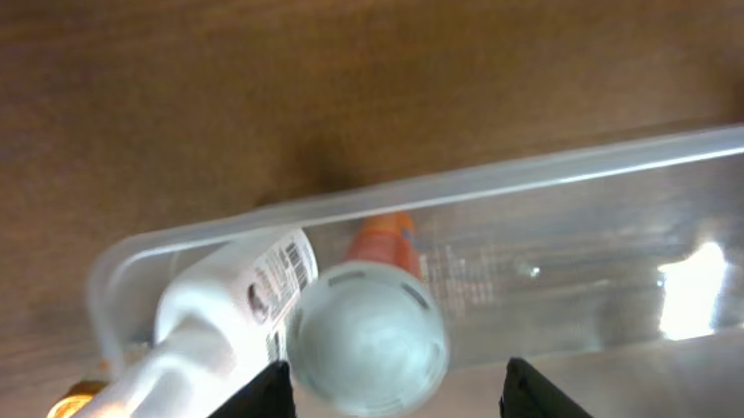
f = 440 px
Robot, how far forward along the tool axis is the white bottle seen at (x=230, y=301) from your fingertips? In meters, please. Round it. Still 0.04 meters.
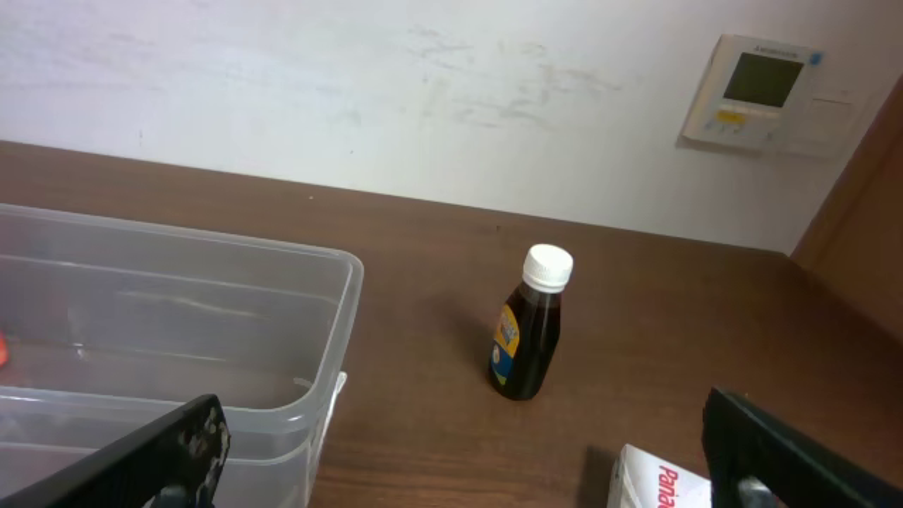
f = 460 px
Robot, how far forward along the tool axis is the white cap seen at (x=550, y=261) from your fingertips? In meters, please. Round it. Still 0.19 meters.
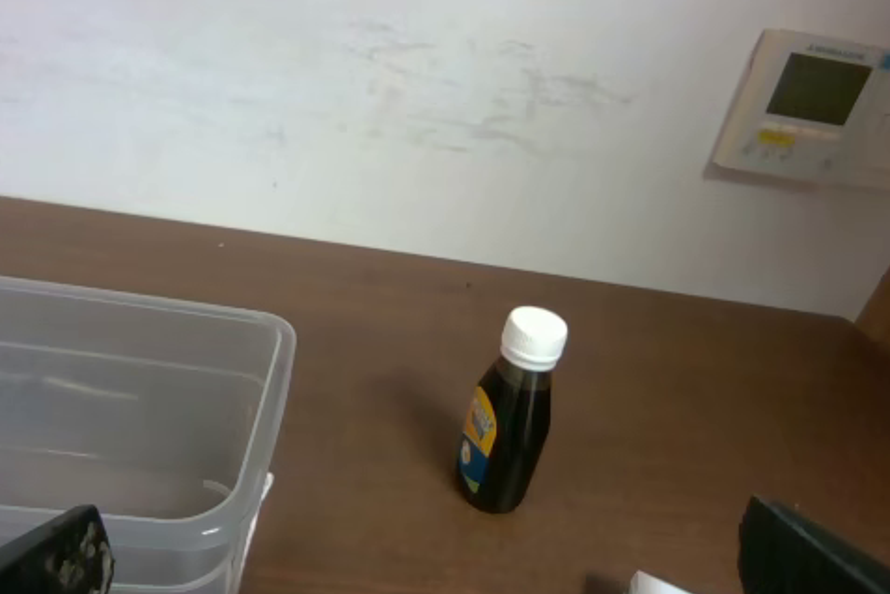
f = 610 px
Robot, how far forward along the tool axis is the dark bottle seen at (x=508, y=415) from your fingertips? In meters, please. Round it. Still 0.19 meters.
